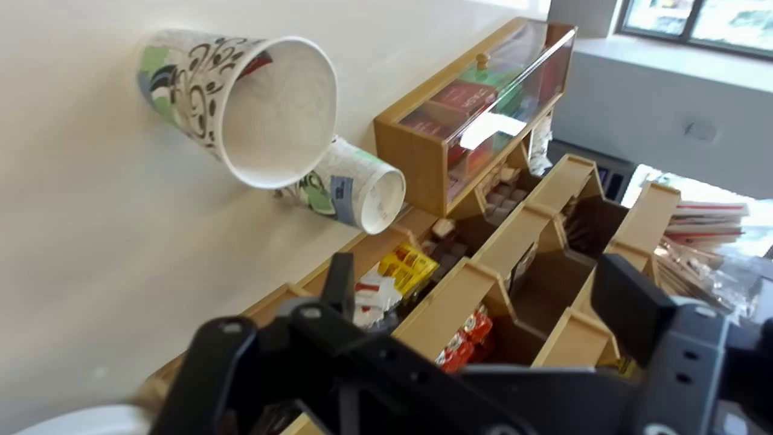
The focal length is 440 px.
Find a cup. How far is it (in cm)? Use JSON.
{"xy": [258, 132], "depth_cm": 30.5}
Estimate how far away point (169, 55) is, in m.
0.258
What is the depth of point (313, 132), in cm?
29.5
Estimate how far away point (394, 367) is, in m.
0.087
